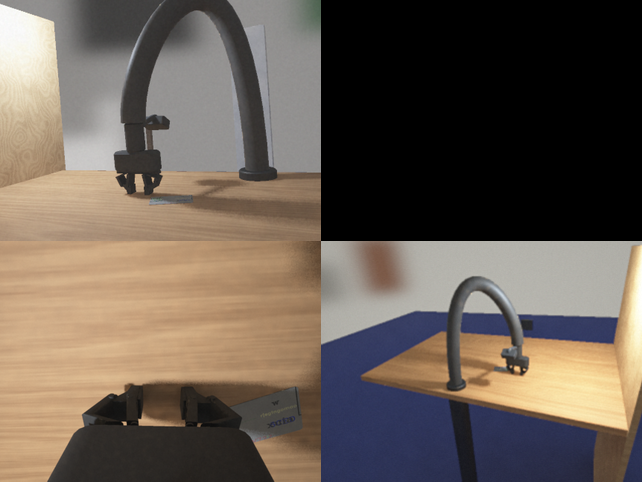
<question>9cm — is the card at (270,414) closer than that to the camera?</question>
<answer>no</answer>
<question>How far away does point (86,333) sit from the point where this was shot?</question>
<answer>around 14.1cm</answer>
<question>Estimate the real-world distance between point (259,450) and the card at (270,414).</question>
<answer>around 5.0cm</answer>
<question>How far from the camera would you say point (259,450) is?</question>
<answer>around 19.4cm</answer>
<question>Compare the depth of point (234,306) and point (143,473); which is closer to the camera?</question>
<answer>point (143,473)</answer>
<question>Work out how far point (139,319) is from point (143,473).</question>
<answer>around 9.9cm</answer>
